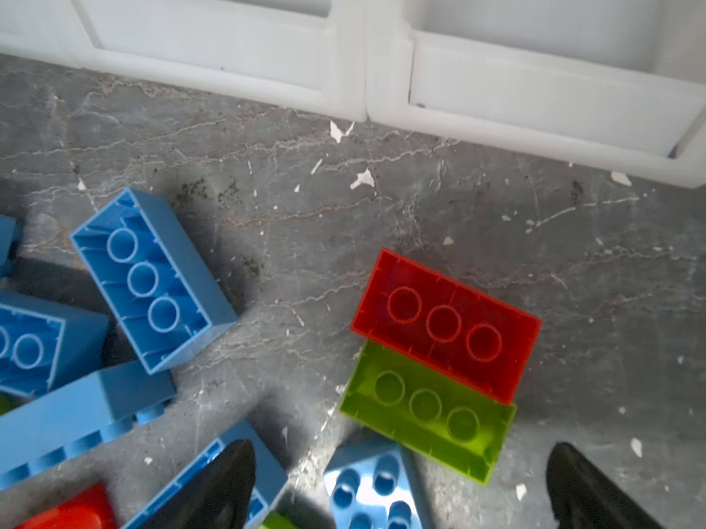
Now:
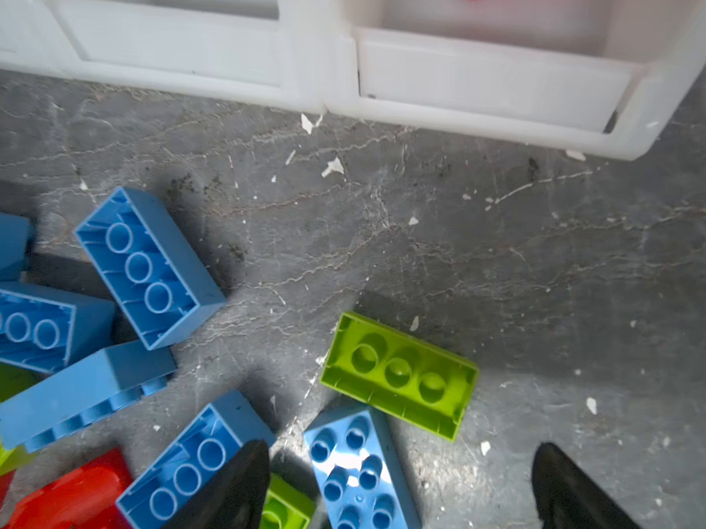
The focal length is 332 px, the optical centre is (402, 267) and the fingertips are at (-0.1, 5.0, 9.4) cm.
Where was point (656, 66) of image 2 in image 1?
out of view
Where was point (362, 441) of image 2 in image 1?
[392, 486]
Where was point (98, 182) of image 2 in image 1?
[99, 183]
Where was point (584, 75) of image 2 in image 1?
[657, 95]
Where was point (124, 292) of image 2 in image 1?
[124, 306]
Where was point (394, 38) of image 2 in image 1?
[455, 44]
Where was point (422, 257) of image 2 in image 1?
[456, 280]
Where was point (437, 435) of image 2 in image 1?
[468, 477]
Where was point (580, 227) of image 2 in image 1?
[625, 255]
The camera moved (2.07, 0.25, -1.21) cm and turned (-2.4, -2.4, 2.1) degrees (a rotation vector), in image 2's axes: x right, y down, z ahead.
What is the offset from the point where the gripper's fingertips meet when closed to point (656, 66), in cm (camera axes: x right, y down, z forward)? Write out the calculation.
Match in image 1: out of view, so can't triangulate
Depth by eye ≈ 10.0 cm
Right of the camera ≈ 7.7 cm
Down from the camera ≈ -5.7 cm
From the fingertips = (right, down, depth) - fingertips = (7.7, -5.7, 10.0) - (-0.1, 5.0, 9.4) = (7.8, -10.7, 0.6) cm
Would the fingertips close on that exact spot? no
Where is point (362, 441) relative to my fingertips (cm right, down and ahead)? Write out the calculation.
Match in image 1: (392, 486)
Lens distortion: small
With the camera's turn undone = (392, 486) rotated by (2.4, 2.4, -2.1) degrees = (414, 467)
Shift in x = 414 - 362 = 52 px
Pixels from centre = 414 - 402 = 12 px
Depth = (focal length × move right - pixels from centre × move ahead) / shift = (332 × 2.07 - 12 × (-1.21)) / 52 = (687.24 - (-14.52)) / 52 = 701.76 / 52 = 13.5 cm
Right of the camera ≈ -1.6 cm
Down from the camera ≈ 6.7 cm
From the fingertips = (right, down, depth) - fingertips = (-1.6, 6.7, 13.5) - (-0.1, 5.0, 9.4) = (-1.5, 1.7, 4.1) cm
Would the fingertips close on that exact spot? no
